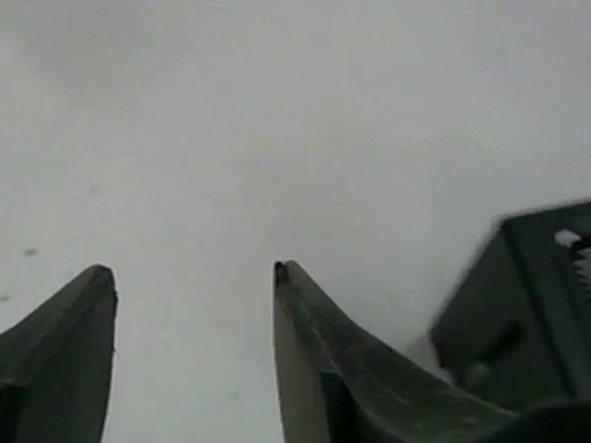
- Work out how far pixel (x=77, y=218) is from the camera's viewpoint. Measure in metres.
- 0.375 m
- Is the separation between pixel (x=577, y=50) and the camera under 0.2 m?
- nope
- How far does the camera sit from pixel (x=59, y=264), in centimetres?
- 36.4 cm
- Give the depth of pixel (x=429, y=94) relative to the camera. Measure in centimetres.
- 40.9 cm
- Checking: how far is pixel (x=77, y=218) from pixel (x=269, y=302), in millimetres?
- 111 mm
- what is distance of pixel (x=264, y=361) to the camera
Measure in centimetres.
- 34.6 cm
